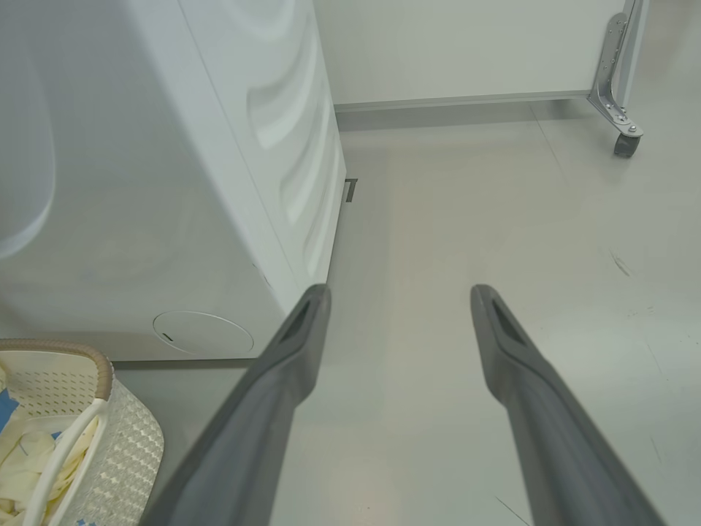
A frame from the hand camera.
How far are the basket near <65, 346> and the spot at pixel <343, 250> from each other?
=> about 15.3 inches
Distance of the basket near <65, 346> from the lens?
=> about 14.3 inches
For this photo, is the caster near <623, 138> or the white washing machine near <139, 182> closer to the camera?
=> the white washing machine
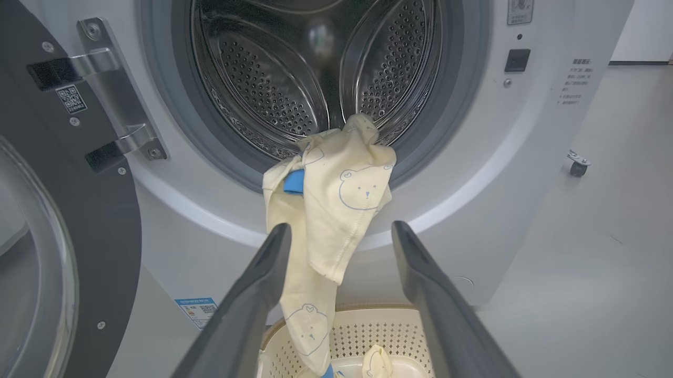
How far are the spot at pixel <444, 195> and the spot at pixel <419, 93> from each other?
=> about 4.6 inches
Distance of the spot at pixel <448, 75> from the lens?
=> about 9.7 inches
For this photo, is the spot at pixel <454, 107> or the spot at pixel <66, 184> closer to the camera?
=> the spot at pixel <66, 184>
